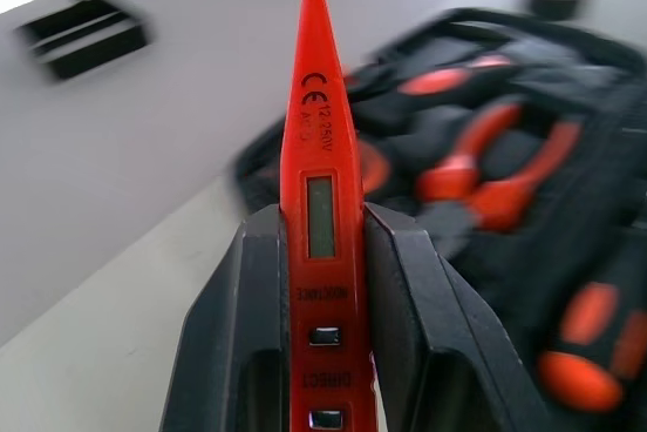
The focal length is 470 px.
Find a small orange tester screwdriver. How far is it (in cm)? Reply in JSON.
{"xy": [333, 400], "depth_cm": 8.2}
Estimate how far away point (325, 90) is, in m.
0.095
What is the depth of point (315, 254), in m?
0.085
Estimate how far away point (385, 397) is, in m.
0.074
